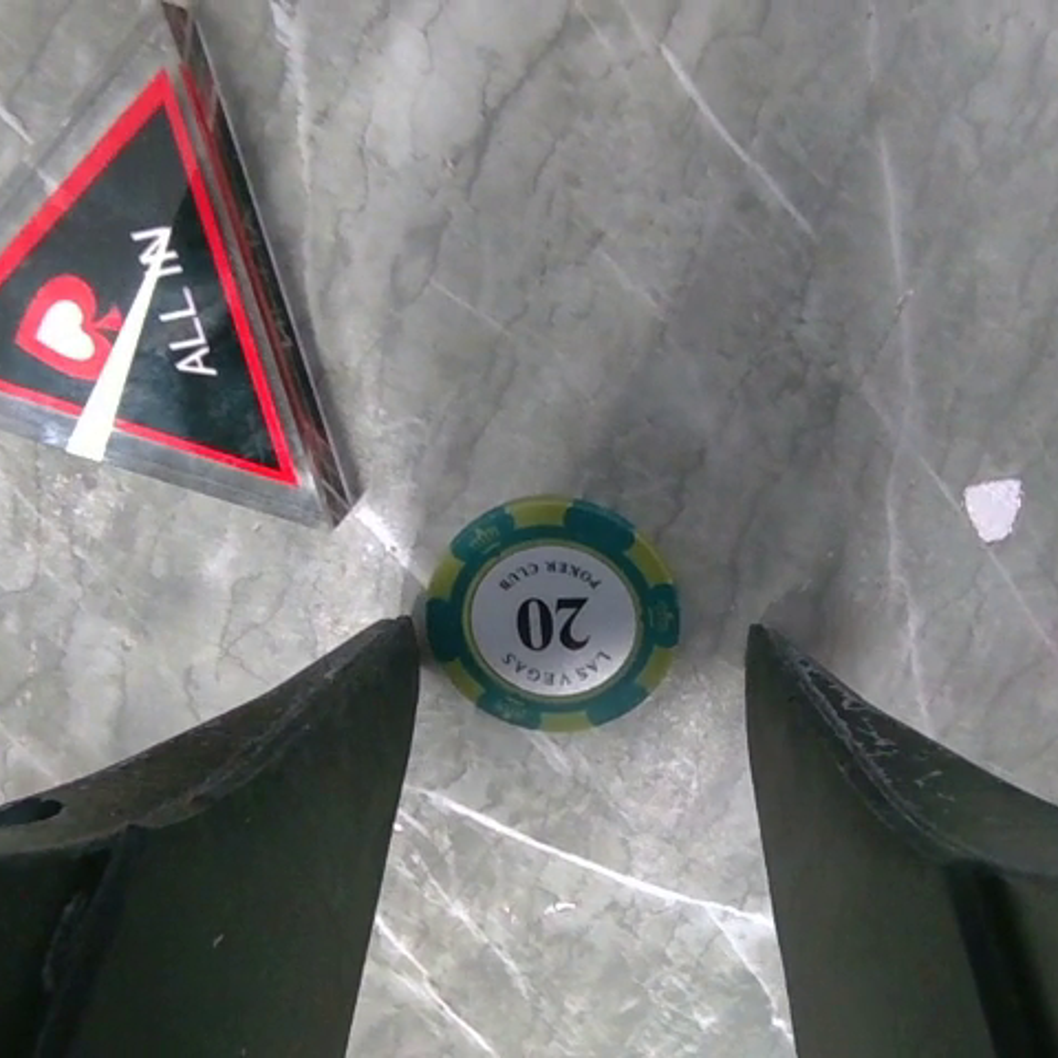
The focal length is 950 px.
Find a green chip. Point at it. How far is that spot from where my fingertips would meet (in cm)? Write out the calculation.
Where the fingertips would meet: at (577, 646), depth ≈ 14.9 cm
Green chip: at (552, 607), depth ≈ 14.6 cm
Forward = object depth - fingertip depth = 14.6 - 14.9 = -0.3 cm
Right of the fingertips ≈ -0.4 cm
Down from the fingertips ≈ -0.6 cm
Total distance = √(forward² + right² + down²) = √((-0.3)² + (-0.4)² + (-0.6)²) = 0.8 cm
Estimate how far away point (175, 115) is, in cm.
12.1
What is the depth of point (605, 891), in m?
0.171
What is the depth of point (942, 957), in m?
0.060
